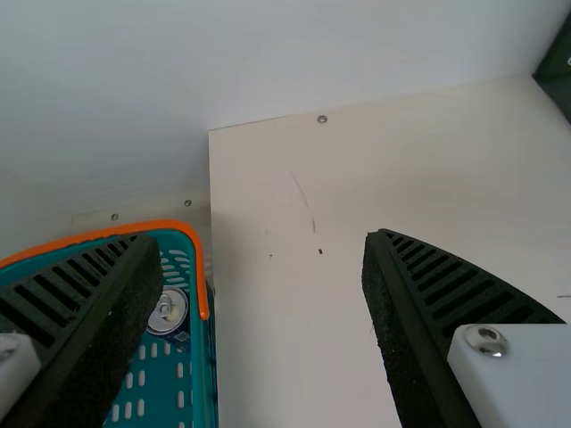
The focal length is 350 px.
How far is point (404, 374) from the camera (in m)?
0.079
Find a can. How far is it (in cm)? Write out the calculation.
Location: (169, 320)
Edge pixels: (168, 286), (168, 341)
Apparent span = 341 − 286 = 55 px
Physical span ≈ 5.8 cm
Depth = focal length × physical span ÷ apparent span = 350 × 5.8 ÷ 55 = 36.9 cm
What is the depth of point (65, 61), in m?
0.396
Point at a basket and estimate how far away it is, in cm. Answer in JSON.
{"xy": [167, 390], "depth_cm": 47.4}
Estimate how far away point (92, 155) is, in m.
0.526
